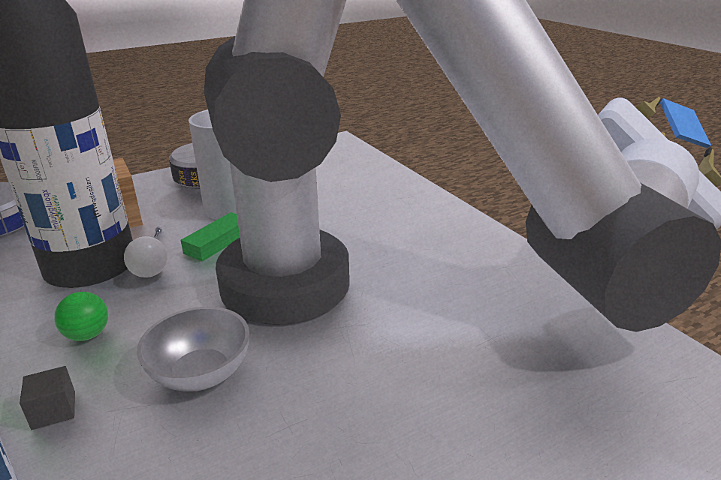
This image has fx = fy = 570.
### Length of the straight line joining point [235, 227] and the bowl at [194, 348]?
a) 5 cm b) 10 cm c) 18 cm
c

### So how far away from us is point [277, 478] in this picture?
a) 36 cm b) 17 cm
a

### Can you tell if the block at [47, 397] is closer to the camera than the ball at [146, 256]?
a) No b) Yes
b

### What's the distance from my viewpoint to the bowl at [194, 348]?
a) 23 cm b) 45 cm
b

### Point [29, 352] and point [507, 46]: which is further from the camera?
a) point [29, 352] b) point [507, 46]
a

### Is point [664, 330] set back farther from the camera than point [235, 227]?
a) Yes b) No
b

### Is point [349, 145] located more distant from the camera compared to point [85, 398]?
a) Yes b) No
a

